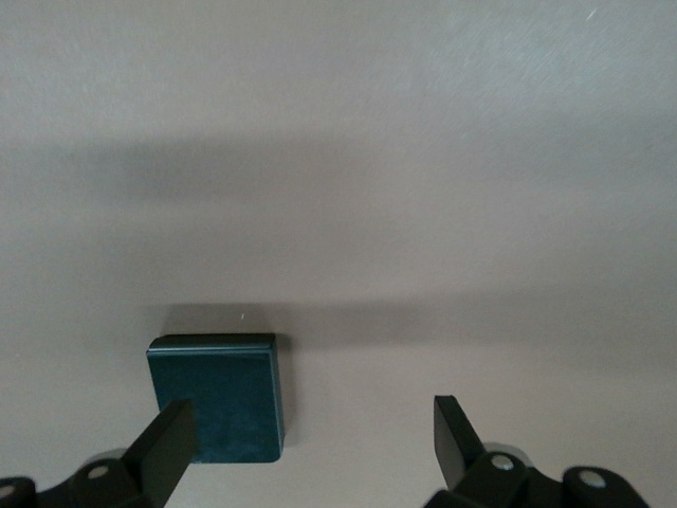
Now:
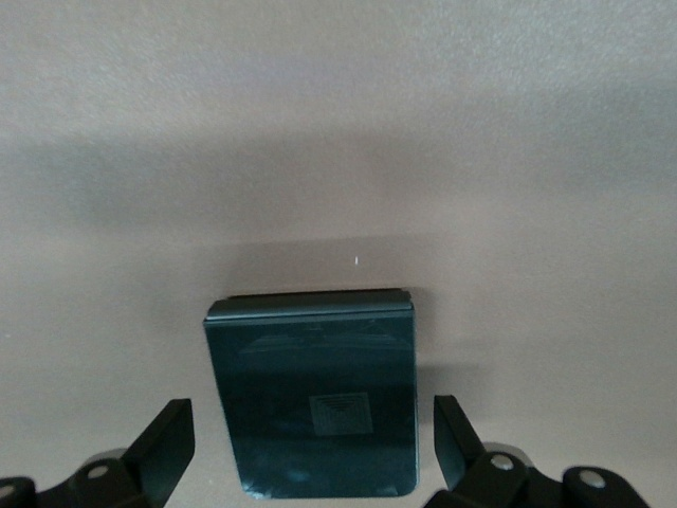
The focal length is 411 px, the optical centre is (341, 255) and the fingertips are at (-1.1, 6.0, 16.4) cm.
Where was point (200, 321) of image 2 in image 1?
[141, 352]
